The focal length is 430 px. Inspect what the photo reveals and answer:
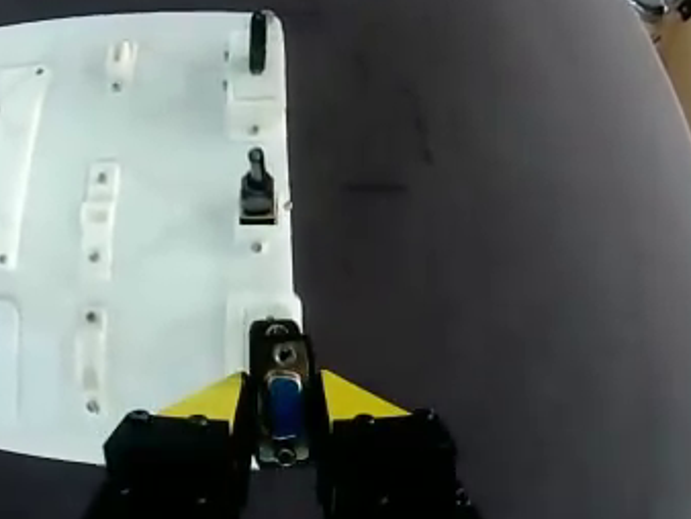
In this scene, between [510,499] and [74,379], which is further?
[510,499]

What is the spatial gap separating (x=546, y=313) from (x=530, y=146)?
11.4 cm

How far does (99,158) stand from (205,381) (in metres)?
0.123

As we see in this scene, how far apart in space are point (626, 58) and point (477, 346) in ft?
1.178

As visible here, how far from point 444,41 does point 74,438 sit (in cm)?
33.0

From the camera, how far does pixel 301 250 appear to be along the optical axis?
0.707 ft

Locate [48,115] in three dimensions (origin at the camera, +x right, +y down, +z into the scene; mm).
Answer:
(-161, -77, 186)

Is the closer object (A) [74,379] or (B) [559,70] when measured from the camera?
(A) [74,379]

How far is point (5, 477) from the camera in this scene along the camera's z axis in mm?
146

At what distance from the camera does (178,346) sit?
184 millimetres

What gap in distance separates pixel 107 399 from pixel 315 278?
0.384 feet

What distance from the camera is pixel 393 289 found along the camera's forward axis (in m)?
0.224

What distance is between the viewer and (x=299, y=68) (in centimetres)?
23.9

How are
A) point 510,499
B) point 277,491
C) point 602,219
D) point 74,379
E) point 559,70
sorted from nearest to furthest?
1. point 74,379
2. point 277,491
3. point 510,499
4. point 602,219
5. point 559,70

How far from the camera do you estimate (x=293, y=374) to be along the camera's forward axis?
0.110 meters

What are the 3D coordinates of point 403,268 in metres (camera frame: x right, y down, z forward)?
(0.031, 0.005, 0.228)

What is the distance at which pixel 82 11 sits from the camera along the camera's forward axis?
0.210 meters

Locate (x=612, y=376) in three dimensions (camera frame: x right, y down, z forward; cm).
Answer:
(18.7, 8.5, 25.3)

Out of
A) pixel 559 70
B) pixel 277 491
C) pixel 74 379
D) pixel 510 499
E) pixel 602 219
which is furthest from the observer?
pixel 559 70

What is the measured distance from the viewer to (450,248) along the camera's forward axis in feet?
0.782

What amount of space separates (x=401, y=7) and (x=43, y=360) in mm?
315

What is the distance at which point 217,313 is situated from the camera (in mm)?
191
